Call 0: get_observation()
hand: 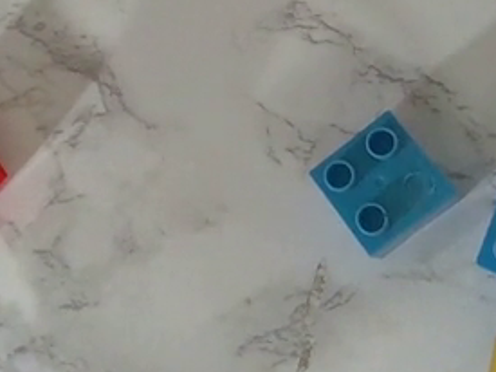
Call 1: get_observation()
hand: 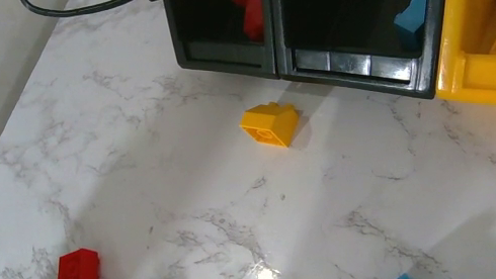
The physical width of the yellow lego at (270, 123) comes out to 4.5 centimeters.
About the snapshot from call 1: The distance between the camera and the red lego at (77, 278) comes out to 36.2 centimeters.
